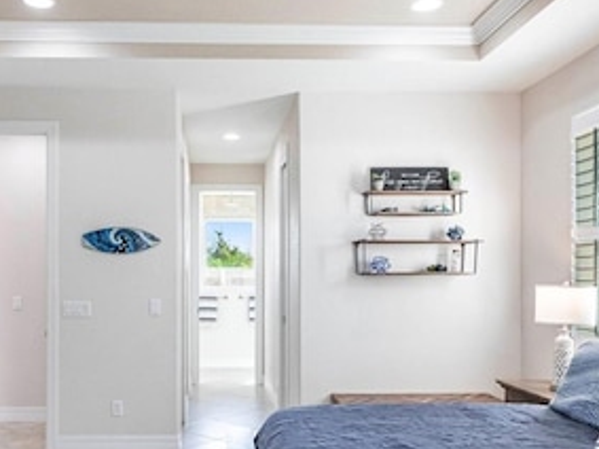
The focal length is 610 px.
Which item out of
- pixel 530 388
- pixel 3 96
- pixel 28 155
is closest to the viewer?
pixel 530 388

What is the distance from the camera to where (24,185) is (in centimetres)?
534

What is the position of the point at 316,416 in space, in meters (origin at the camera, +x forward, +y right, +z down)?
(2.46, 0.06, 0.79)

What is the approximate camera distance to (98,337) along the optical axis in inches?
168

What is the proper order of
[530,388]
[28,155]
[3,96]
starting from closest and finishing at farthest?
1. [530,388]
2. [3,96]
3. [28,155]

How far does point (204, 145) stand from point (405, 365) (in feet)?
10.6

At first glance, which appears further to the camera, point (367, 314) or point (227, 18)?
point (367, 314)

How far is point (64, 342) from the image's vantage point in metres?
4.22

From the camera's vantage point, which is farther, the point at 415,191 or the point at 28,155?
the point at 28,155

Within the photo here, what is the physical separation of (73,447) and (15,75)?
2657 millimetres

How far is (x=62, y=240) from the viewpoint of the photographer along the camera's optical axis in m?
4.29

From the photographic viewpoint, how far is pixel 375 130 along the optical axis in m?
4.63

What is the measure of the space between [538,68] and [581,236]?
1.13 metres

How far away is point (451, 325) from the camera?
4.55 m

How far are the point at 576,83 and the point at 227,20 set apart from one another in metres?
2.20

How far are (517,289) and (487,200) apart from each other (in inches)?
27.1

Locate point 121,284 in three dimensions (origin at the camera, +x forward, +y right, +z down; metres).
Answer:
(4.32, -1.32, 0.45)

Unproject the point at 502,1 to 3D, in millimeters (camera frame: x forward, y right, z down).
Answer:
(3694, 1117, -1240)

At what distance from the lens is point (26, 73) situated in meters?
4.00

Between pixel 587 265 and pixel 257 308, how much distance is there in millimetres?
4295

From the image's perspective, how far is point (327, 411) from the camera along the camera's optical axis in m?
2.55

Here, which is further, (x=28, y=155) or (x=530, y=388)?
(x=28, y=155)

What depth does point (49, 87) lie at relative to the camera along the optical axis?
4343 mm
